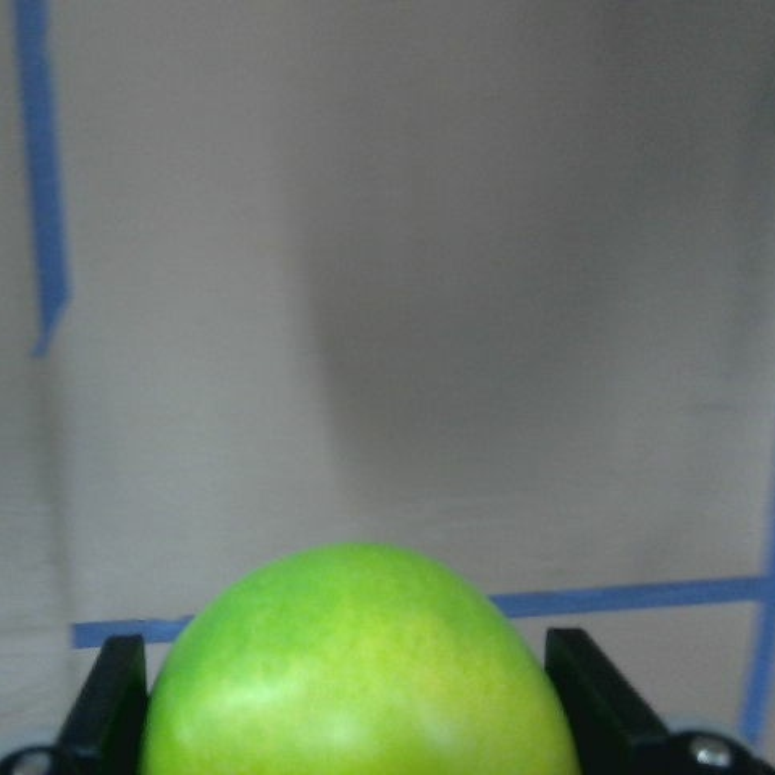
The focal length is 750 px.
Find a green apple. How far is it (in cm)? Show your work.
Location: (352, 657)
Edge pixels: (167, 659), (535, 659)
Span in the image = 535 - 167 = 368 px
Physical span ≈ 6.8 cm
Depth = focal length · physical span / span in the image = 750 · 6.8 / 368 = 13.9 cm
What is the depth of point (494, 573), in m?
0.261
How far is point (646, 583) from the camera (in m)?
0.264
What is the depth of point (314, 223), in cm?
22.9
